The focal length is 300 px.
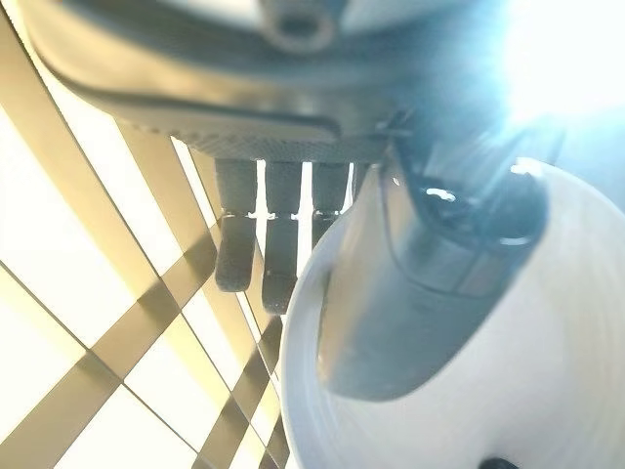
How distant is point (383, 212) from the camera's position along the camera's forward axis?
0.203 ft

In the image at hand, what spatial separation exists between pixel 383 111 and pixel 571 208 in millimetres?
86

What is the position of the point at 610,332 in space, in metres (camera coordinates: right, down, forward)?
(0.107, 0.032, 0.112)

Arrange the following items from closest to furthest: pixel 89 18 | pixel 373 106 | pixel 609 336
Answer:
pixel 89 18 < pixel 373 106 < pixel 609 336

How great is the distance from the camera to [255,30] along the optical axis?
0.140 feet

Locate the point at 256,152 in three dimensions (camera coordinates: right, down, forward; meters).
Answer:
(-0.018, -0.024, 0.077)

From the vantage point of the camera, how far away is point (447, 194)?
0.06 m

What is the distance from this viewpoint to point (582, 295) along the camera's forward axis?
4.21 inches

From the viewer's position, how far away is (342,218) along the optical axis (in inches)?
3.42

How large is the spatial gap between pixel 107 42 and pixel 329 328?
0.07 m

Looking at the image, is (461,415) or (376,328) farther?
(461,415)

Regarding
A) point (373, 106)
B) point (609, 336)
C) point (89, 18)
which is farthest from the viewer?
point (609, 336)

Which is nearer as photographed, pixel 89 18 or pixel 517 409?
pixel 89 18

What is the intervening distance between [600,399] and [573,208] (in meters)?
0.07

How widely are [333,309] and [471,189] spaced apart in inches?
1.66

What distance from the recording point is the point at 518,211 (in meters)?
0.06

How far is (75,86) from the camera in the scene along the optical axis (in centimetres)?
4.9

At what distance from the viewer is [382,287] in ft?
0.20

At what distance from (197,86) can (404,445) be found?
0.13 metres

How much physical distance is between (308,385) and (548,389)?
9.3 centimetres

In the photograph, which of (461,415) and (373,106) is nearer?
(373,106)

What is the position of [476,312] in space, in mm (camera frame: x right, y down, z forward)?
(33, 14, 65)

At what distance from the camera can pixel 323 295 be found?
0.08 m
